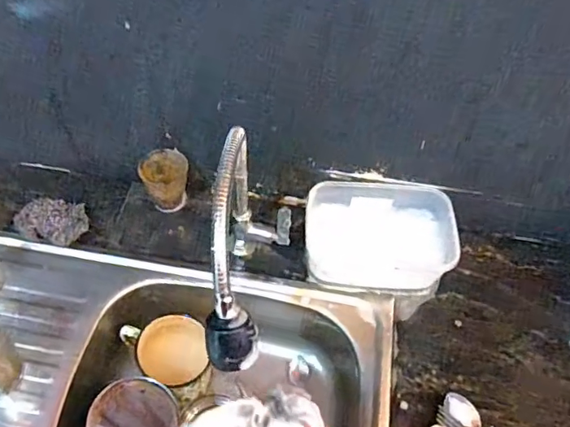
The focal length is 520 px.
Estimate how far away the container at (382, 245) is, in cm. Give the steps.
Edge pixels: (305, 240), (460, 240)
Real span ≈ 22.0 cm
Span in pixels = 460 − 305 = 155 px
Distance = focal length × real span / span in pixels = 520 × 22.0 / 155 = 73.8 cm
